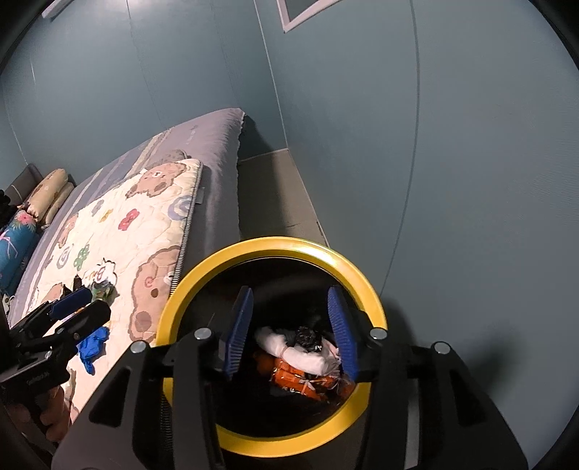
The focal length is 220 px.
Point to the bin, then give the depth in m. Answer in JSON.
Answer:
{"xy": [267, 250], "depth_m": 0.300}

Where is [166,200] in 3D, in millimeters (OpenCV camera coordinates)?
(-318, -86, 498)

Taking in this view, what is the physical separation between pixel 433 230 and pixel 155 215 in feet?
1.809

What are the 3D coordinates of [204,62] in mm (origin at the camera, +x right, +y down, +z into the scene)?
(-597, -1185, 1099)

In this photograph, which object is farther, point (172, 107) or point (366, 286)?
point (172, 107)

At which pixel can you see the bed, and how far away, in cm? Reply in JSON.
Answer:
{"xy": [217, 145], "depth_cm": 85.5}

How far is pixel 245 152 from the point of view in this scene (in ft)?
5.526

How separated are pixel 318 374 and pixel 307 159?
0.848 m

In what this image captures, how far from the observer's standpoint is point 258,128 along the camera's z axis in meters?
1.557

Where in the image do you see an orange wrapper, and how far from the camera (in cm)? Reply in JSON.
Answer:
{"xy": [300, 379], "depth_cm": 33.8}

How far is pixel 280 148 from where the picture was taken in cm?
170.6

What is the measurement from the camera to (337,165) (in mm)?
532

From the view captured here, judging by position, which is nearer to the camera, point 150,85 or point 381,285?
point 381,285

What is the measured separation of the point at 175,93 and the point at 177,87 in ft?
0.146

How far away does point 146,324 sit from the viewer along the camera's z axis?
27.0 cm

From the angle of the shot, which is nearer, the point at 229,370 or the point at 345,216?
the point at 229,370

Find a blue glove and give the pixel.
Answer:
[92, 343]

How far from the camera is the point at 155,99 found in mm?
1189

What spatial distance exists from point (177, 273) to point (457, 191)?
41.5cm

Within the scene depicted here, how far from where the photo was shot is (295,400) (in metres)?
0.321

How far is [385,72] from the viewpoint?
0.193 metres
